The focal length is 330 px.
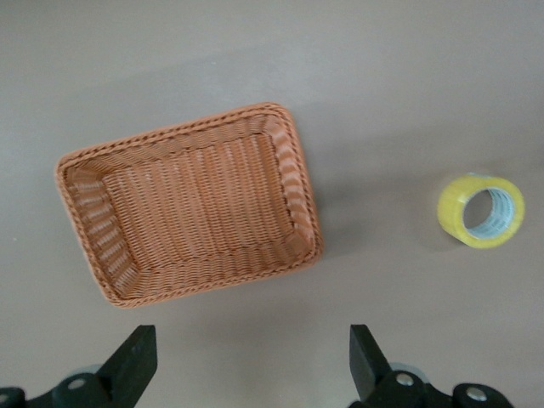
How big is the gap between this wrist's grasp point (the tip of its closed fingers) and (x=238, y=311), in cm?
42.8

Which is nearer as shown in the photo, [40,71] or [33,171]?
[40,71]

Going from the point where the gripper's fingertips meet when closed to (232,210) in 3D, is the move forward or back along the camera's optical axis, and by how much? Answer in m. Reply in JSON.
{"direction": "forward", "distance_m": 0.367}

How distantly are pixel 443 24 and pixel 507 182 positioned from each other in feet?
0.823

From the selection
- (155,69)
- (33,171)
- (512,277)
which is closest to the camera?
(155,69)

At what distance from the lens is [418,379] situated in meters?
0.106

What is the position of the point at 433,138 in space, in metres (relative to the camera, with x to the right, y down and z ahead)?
(0.249, -0.108, 0.512)

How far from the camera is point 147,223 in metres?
0.535

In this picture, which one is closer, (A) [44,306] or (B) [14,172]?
(B) [14,172]

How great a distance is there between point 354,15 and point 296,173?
0.245 meters

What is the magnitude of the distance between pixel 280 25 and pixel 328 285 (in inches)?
16.31

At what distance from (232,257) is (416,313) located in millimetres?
338

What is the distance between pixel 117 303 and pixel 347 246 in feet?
1.228

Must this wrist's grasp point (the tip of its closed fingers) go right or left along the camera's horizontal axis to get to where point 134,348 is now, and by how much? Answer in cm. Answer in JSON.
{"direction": "left", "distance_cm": 4.4}

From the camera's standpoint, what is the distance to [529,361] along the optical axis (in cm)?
59.7

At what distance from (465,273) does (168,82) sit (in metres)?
0.576

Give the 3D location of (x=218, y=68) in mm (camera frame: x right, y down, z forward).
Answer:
(-83, -207, 487)

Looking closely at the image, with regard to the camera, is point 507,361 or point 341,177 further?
point 507,361

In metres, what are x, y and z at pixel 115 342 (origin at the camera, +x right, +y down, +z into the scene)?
(-0.285, 0.240, 0.585)

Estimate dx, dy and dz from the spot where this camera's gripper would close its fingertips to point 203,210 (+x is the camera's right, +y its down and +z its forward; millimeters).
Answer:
(-104, -58, 367)

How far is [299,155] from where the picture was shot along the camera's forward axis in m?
0.455

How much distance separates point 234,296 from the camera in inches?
22.30

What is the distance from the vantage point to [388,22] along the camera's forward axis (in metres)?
0.475

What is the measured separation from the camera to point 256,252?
533 mm

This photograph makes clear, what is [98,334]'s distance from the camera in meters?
0.581

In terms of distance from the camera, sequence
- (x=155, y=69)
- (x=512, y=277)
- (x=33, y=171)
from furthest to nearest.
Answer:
(x=512, y=277) → (x=33, y=171) → (x=155, y=69)

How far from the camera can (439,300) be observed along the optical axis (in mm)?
571
